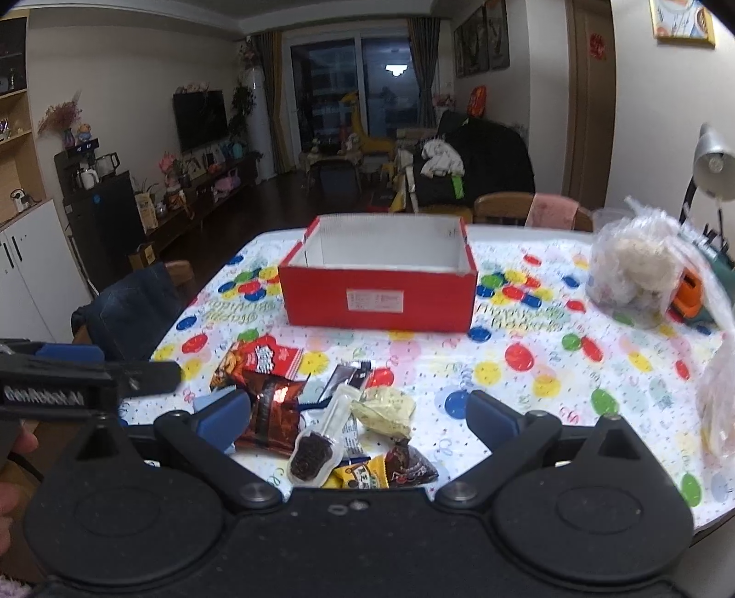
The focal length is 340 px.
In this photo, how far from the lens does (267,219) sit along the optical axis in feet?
10.370

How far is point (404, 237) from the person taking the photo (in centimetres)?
64.6

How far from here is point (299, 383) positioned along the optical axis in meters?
0.376

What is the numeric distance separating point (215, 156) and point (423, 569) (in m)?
4.563

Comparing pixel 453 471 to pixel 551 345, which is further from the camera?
pixel 551 345

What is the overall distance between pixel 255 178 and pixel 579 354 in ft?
15.455

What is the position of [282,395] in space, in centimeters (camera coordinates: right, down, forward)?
(-8.5, 8.9, 35.8)

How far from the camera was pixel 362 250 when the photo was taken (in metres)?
0.675

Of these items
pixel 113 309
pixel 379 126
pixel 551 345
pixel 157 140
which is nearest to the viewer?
pixel 551 345

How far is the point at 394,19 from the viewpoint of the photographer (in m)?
3.501

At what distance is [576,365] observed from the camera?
0.413 m

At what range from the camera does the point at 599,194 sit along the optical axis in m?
2.040

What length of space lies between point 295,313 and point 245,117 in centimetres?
469.5

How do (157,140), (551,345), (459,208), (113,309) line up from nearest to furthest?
(551,345) → (113,309) → (459,208) → (157,140)

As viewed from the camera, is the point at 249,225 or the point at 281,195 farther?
the point at 281,195

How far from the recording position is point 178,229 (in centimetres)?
268.8

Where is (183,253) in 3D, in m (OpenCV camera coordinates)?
(-1.555, -0.523, 2.690)

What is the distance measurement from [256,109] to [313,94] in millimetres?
891

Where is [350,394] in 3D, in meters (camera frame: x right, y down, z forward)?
(-0.010, 0.086, 0.358)

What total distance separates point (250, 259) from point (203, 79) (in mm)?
3976

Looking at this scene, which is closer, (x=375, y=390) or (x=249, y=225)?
(x=375, y=390)

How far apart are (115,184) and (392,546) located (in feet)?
8.768

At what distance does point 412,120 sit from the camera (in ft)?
14.501
